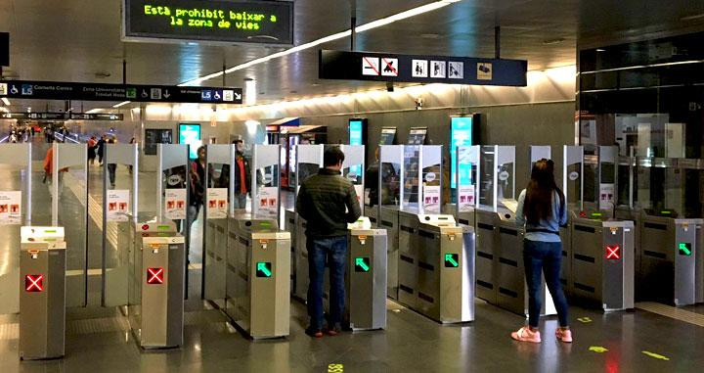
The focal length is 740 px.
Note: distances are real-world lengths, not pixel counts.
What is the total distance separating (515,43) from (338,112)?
13528 mm

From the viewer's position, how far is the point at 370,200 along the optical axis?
939cm

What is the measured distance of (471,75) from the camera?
851 centimetres

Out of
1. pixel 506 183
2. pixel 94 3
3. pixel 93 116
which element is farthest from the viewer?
pixel 93 116

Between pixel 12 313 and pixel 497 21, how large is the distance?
6.39 metres

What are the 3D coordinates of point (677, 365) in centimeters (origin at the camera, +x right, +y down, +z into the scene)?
(264, 145, 604)

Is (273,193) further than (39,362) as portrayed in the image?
Yes

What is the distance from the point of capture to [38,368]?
5.78m

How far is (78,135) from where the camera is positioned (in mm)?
50000

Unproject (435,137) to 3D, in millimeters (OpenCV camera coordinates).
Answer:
(2066, -1208, 18391)

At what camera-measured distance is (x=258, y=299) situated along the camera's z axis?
6.57m

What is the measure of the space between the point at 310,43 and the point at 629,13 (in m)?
4.83

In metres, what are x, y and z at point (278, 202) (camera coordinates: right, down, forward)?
(-0.79, 0.17, 7.95)

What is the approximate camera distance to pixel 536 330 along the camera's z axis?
6660 mm

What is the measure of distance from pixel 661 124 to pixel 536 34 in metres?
2.11

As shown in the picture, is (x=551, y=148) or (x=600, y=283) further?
(x=551, y=148)

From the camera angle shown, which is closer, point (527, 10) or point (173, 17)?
point (173, 17)

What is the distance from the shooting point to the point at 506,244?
802 centimetres

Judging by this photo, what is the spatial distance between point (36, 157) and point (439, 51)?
29699 millimetres

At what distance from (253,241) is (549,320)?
10.5ft

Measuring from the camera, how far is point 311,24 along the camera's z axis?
9516 mm

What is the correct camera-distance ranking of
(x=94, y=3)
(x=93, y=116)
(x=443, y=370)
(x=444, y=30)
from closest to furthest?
(x=443, y=370), (x=94, y=3), (x=444, y=30), (x=93, y=116)

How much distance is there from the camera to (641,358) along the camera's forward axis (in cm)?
622
